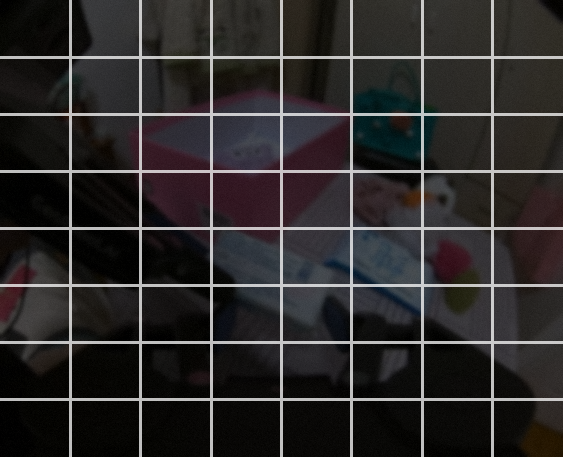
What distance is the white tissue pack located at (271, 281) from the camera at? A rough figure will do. 15 cm or so.
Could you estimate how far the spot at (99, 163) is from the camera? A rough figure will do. 12 cm or so.
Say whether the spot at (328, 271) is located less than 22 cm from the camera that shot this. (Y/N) Y
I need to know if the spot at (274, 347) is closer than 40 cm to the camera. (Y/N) Y
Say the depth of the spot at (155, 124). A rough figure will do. About 31 cm.
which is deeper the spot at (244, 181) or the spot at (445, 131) The spot at (445, 131) is more distant.
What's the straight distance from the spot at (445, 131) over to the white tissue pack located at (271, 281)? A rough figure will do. approx 110 cm
